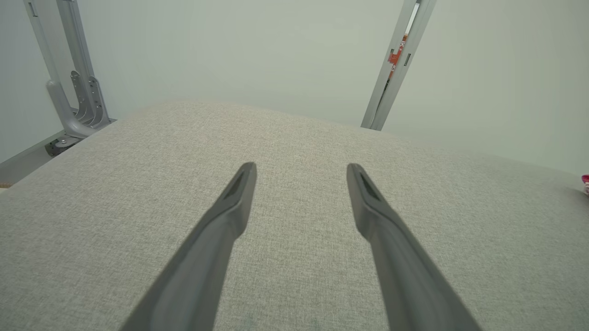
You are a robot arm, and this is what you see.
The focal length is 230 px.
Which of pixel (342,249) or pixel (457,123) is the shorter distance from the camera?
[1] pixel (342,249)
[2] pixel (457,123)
1
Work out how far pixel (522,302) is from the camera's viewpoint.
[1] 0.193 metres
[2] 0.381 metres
1
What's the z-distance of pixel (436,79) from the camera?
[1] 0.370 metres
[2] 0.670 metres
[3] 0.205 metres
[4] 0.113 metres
2
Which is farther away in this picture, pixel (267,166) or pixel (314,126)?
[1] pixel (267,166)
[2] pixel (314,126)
2
